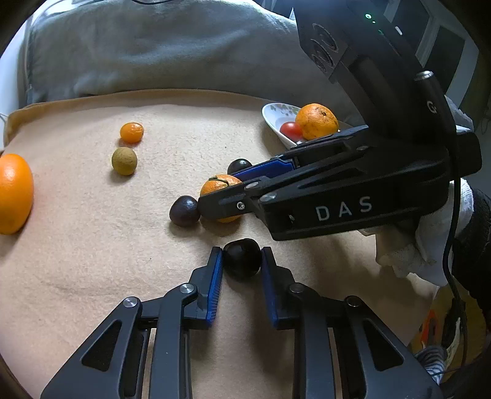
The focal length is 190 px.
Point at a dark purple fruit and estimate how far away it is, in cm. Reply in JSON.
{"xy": [242, 258], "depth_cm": 10.8}
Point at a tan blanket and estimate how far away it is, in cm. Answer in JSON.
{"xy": [91, 245], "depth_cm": 10.2}
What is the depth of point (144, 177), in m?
0.154
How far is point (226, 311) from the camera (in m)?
0.106
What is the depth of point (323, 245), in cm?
15.8
